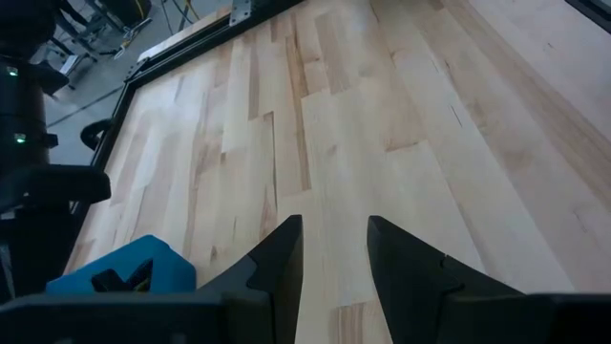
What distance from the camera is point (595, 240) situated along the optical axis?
8.37 inches

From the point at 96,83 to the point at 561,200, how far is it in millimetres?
4207

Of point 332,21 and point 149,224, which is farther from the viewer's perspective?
point 332,21

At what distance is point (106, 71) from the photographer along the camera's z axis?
348.8cm

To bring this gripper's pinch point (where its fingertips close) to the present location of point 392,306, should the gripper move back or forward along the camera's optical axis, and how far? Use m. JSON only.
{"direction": "back", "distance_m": 0.026}

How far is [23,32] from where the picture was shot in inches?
10.25

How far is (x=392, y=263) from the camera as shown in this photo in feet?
0.269

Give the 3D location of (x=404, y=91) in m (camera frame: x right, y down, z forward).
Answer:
(0.113, -0.098, 0.362)

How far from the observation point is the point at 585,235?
216mm

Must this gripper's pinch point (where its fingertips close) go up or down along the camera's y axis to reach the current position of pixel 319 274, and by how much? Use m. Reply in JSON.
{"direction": "down", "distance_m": 0.073}

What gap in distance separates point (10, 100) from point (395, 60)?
0.394 metres

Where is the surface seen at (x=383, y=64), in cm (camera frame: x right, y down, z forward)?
(9.8, -14.4, 40.2)

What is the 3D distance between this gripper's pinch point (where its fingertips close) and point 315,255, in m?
0.196

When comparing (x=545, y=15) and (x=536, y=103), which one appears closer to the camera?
(x=536, y=103)

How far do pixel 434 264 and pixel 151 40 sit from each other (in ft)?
13.445

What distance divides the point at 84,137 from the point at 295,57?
1.531 ft

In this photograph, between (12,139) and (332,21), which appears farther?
(332,21)

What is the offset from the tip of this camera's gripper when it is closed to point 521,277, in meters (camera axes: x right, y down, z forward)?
(0.143, 0.054, 0.109)

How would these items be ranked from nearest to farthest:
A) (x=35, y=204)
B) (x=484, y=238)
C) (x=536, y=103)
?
(x=35, y=204) < (x=484, y=238) < (x=536, y=103)

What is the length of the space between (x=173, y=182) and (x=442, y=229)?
1.214 ft

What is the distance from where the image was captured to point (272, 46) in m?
0.549

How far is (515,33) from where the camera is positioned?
338 millimetres

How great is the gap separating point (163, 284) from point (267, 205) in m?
0.130

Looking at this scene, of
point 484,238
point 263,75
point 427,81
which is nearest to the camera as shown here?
point 484,238

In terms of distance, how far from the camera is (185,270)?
330mm

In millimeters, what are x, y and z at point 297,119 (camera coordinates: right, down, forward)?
(-14, -74, 414)

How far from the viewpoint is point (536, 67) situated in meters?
0.305
